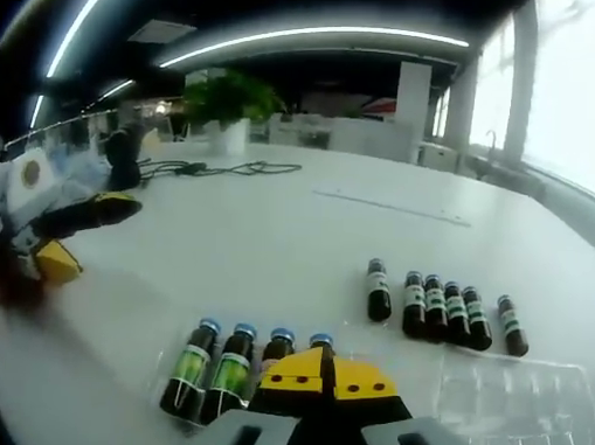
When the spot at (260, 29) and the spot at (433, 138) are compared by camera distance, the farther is the spot at (433, 138).
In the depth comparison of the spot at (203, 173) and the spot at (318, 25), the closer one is the spot at (203, 173).
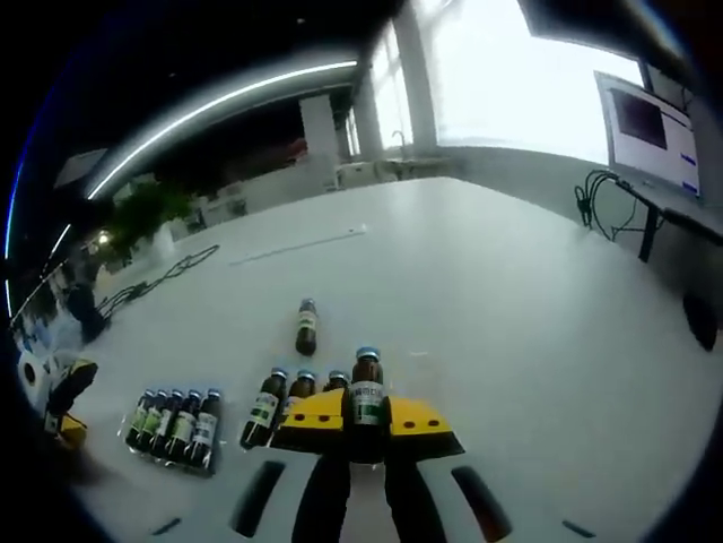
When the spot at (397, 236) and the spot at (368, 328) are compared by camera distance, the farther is the spot at (397, 236).
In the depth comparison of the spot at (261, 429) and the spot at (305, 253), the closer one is the spot at (261, 429).
